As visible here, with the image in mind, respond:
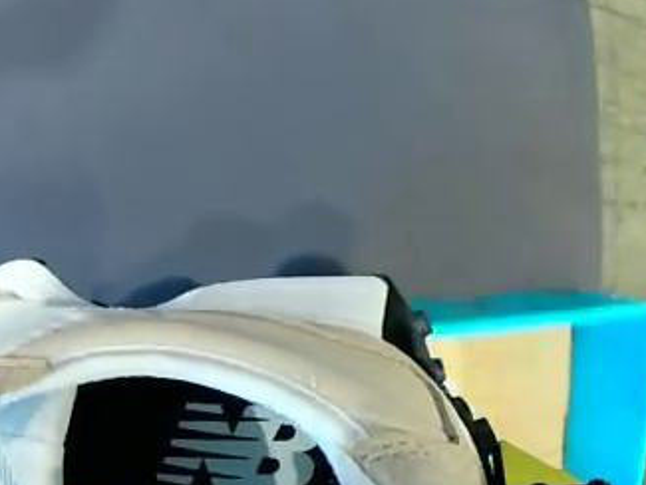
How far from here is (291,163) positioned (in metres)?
0.396

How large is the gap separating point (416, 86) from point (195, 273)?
280 mm

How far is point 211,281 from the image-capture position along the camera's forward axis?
0.396 m

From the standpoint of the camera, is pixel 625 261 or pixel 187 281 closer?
pixel 187 281

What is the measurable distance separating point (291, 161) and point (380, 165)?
0.283 feet

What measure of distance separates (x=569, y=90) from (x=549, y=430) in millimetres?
409

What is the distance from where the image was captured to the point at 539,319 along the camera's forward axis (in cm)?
26.3

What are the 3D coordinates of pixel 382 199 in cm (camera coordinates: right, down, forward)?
(5.6, -4.1, 39.9)

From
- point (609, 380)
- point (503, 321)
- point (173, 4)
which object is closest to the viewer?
point (503, 321)

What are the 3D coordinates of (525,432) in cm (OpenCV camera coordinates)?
(22.0, 21.7, 39.8)

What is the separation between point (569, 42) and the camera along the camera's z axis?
402 millimetres

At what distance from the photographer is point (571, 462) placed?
381 mm

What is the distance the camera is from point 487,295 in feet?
1.320

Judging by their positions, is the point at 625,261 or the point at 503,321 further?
the point at 625,261

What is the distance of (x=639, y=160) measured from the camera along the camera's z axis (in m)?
1.196

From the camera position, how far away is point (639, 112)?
1195 millimetres

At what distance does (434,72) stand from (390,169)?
11.5 cm
